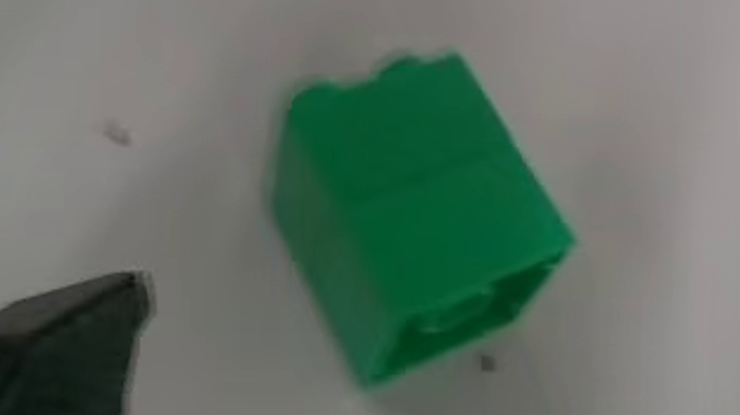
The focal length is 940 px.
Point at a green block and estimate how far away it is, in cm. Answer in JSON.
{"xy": [413, 216], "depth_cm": 13.6}
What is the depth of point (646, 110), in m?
0.190
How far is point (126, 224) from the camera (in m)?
0.157
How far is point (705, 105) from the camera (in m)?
0.194
